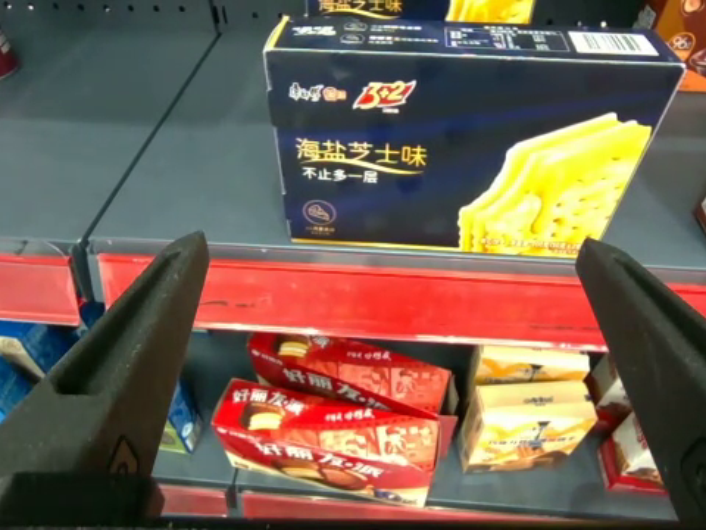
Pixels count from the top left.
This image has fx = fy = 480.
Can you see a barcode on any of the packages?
Yes, there is a barcode on top of the large dark blue package.

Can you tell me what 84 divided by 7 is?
12

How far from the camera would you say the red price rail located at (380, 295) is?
24.6 centimeters.

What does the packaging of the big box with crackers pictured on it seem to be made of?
Thin cardboard

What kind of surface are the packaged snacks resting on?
They are on dark grey store-style shelves.

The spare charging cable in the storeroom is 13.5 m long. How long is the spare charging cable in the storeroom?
13.5 m

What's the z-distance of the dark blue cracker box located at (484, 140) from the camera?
19.6 centimeters.

